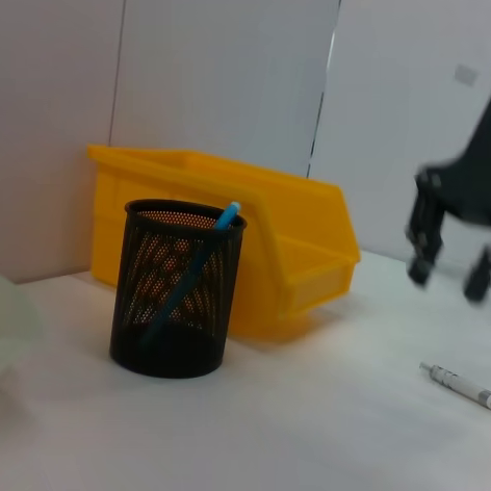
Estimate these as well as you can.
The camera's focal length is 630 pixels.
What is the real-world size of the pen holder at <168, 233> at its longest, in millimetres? Roughly 128 millimeters.
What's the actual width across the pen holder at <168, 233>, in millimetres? Roughly 76 millimeters.
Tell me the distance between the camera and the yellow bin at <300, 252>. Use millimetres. Roughly 601 millimeters.
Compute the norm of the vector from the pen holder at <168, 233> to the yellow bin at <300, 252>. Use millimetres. Roughly 222 millimeters.
